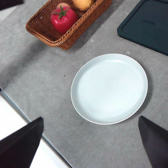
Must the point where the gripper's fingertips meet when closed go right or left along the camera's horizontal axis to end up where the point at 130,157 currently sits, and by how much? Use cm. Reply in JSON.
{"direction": "right", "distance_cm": 8.3}

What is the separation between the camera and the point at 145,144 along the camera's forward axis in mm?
108

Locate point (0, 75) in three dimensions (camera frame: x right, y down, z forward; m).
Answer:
(-0.285, -0.030, 0.558)

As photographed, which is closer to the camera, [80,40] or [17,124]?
[17,124]

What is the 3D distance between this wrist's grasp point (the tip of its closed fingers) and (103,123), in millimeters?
221

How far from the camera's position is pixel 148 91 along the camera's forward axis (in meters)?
0.347

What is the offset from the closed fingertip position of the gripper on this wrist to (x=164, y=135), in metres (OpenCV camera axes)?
(0.039, 0.000, -0.035)

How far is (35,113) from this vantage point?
431 mm

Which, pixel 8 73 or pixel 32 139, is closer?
pixel 32 139

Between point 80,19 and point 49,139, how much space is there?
12.85 inches

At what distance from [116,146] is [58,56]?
317mm

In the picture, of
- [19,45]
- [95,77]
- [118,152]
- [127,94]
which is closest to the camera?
[118,152]

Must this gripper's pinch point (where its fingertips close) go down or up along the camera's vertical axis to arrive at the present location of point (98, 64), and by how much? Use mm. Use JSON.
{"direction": "up", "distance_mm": 82}

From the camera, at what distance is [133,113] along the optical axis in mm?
335

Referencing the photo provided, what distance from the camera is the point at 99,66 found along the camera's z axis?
1.370 feet

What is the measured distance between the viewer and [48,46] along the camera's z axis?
21.18 inches

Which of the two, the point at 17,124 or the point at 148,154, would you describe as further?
the point at 17,124

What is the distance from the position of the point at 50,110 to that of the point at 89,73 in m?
0.141

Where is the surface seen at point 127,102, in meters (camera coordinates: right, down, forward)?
(0.097, 0.041, 0.348)

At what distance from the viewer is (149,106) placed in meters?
0.331

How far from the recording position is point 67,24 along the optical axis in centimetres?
48.2

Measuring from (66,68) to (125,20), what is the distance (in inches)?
8.65

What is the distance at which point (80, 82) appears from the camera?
0.415m

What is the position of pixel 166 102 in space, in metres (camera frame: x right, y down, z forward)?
(0.172, 0.038, 0.322)

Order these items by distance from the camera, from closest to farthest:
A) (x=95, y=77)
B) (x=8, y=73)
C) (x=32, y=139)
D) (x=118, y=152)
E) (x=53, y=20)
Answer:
(x=32, y=139) → (x=118, y=152) → (x=95, y=77) → (x=53, y=20) → (x=8, y=73)

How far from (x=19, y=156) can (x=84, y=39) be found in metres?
0.440

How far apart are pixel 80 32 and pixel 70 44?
0.152 feet
